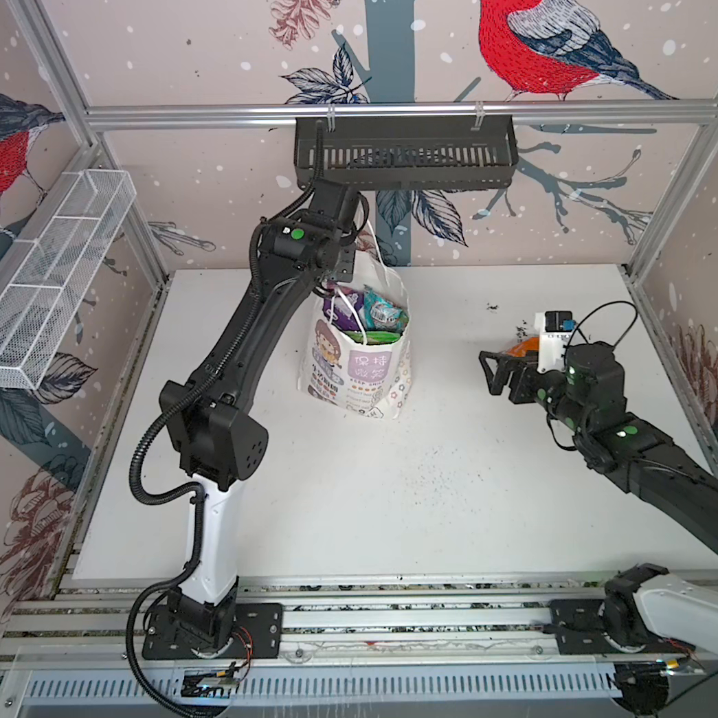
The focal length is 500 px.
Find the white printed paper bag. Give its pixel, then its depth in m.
(370, 380), 0.845 m
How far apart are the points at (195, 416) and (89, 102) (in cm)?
70.5
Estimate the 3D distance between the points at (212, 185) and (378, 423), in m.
0.619
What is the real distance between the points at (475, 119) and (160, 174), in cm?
65.9
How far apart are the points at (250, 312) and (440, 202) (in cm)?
69.7
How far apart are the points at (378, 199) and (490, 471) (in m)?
0.622
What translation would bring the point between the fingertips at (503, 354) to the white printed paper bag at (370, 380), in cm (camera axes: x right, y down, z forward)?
-22.1, 4.6, 1.4
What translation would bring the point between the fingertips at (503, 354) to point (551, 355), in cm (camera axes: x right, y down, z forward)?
4.4, -0.6, -10.2
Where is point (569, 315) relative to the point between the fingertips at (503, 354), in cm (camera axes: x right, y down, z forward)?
6.7, -6.4, -10.9
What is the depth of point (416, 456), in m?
0.926
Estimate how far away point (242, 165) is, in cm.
105.8
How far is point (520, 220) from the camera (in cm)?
116.9
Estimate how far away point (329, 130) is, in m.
0.937
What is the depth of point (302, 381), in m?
1.004
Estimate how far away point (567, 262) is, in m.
1.256
